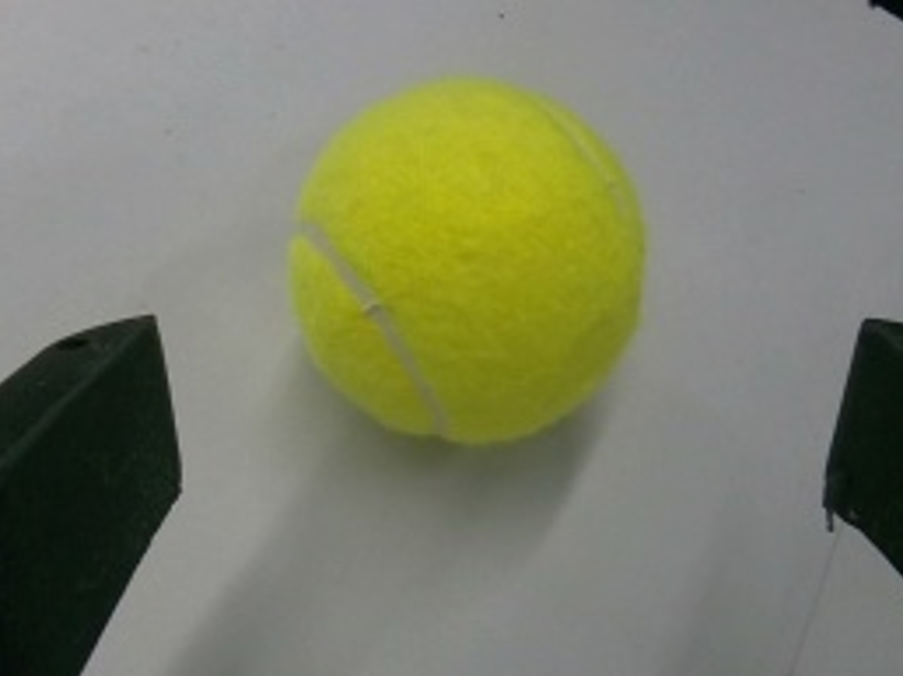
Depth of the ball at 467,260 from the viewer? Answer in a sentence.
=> In this image, the depth of the ball at 467,260 is roughly 0.115 metres.
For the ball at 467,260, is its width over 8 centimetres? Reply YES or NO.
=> NO
